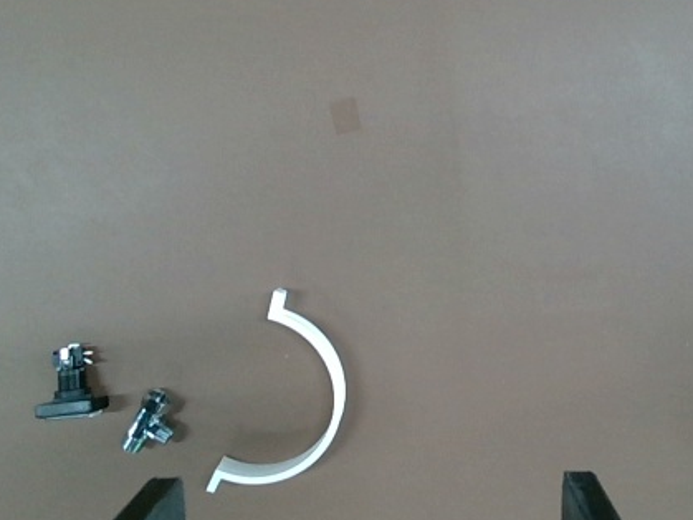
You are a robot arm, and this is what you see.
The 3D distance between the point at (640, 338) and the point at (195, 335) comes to 0.408 m.
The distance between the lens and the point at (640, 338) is 0.561 m.
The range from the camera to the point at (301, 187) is 0.584 m.
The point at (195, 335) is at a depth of 0.607 m.
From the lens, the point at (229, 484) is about 0.617 m away.
